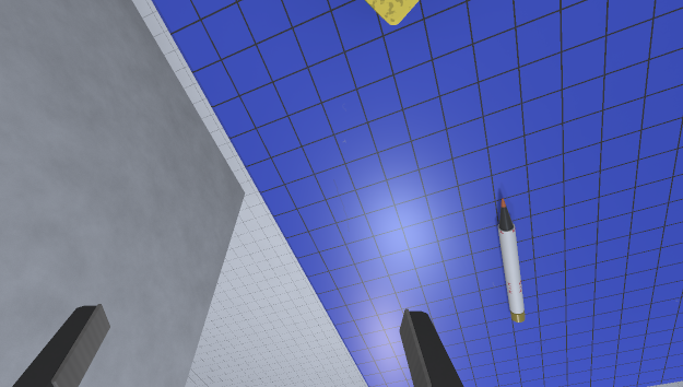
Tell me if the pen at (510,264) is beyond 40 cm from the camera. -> No
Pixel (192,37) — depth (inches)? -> 6.2 in
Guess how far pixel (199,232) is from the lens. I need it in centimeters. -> 64.4 cm
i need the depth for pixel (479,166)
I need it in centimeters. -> 20.2 cm
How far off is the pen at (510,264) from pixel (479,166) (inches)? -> 2.8 in
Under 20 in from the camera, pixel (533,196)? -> Yes
